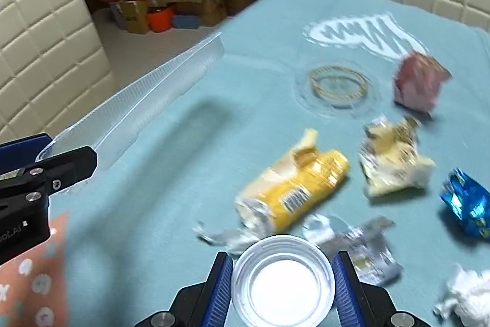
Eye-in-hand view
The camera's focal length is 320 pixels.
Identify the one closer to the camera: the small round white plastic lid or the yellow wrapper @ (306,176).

the small round white plastic lid

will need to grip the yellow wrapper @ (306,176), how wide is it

42 mm

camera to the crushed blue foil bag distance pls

180 mm

